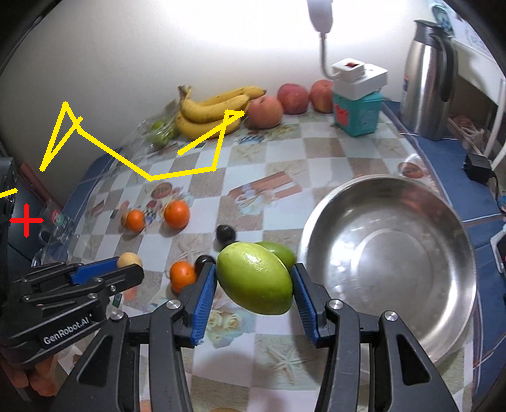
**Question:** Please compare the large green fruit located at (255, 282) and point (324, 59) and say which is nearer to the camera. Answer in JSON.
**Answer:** {"value": "large green fruit located at (255, 282)"}

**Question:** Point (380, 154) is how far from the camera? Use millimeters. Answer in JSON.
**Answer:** {"value_mm": 265}

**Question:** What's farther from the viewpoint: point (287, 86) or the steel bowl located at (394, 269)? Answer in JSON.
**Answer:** {"value": "point (287, 86)"}

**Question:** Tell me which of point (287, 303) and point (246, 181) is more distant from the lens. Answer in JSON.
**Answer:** {"value": "point (246, 181)"}

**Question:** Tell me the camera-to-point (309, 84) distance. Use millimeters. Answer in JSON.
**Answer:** {"value_mm": 383}

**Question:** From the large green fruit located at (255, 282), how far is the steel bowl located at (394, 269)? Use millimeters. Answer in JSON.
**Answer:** {"value_mm": 177}

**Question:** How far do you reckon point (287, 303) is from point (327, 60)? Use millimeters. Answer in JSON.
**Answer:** {"value_mm": 513}

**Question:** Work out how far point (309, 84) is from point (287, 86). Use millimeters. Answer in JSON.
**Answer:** {"value_mm": 83}

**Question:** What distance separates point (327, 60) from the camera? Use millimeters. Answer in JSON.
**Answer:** {"value_mm": 329}

